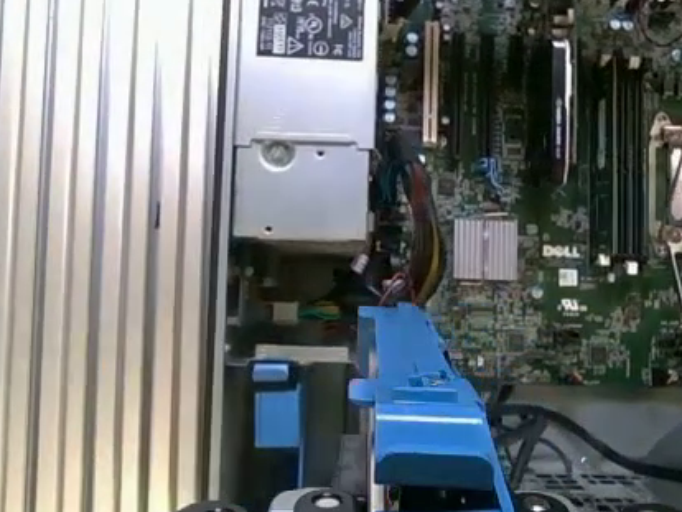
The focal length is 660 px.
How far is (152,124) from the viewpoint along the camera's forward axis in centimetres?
49.5

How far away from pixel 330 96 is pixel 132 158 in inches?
9.20

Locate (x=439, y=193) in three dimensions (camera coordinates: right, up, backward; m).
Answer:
(0.069, 0.044, -0.461)

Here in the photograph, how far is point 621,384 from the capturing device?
454mm

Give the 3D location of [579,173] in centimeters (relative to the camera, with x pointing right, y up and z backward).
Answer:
(17.0, 5.9, -46.2)

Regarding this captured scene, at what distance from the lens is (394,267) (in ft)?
1.40

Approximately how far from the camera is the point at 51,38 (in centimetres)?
49.8

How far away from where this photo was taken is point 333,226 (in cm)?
31.2

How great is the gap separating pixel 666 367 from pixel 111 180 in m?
0.43

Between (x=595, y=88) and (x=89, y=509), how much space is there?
47.5 centimetres

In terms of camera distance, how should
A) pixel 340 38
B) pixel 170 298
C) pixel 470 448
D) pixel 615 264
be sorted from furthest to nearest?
pixel 170 298 > pixel 615 264 > pixel 340 38 > pixel 470 448

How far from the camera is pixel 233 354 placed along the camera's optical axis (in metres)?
0.32

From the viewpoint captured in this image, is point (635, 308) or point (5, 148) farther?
point (5, 148)

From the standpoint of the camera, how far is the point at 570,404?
1.517ft

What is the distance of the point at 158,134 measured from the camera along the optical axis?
19.46 inches

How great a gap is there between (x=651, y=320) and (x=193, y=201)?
343 mm

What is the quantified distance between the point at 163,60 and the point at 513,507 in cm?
46.1

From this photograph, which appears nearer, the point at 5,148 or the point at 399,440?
the point at 399,440

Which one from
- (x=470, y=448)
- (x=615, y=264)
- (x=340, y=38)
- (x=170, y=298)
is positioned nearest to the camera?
(x=470, y=448)

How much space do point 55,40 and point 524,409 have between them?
44.2cm

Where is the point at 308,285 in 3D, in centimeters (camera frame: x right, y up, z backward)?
(-2.0, -1.8, -40.7)

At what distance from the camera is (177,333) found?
483 millimetres
